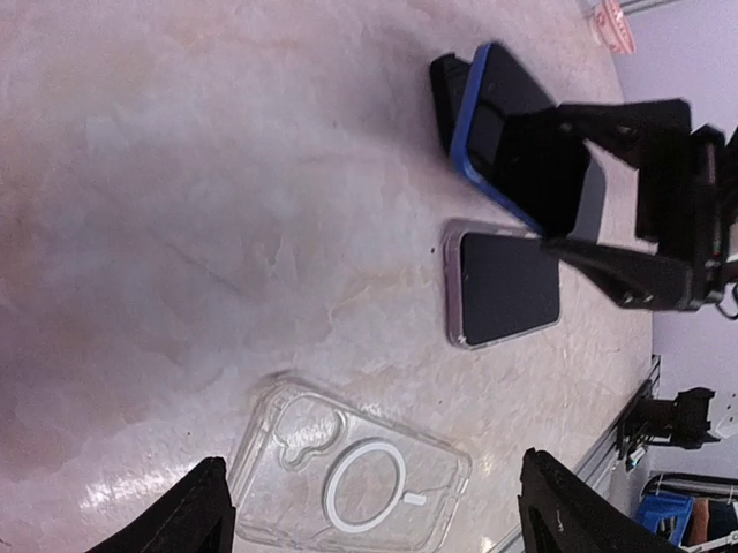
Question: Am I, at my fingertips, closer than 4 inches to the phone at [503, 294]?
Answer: no

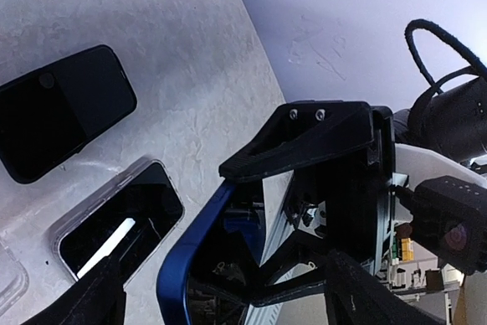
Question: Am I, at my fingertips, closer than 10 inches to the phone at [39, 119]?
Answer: yes

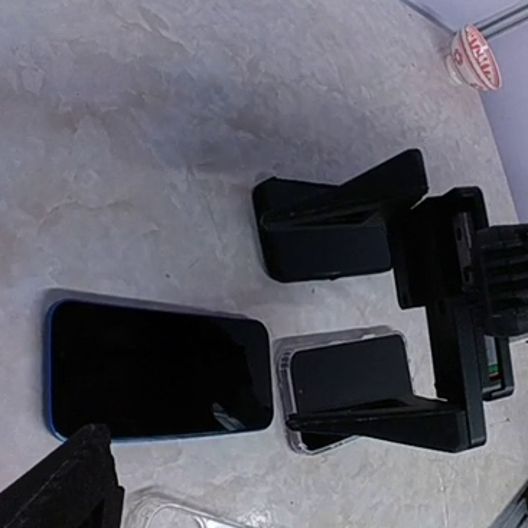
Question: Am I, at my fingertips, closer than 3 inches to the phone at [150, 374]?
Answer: no

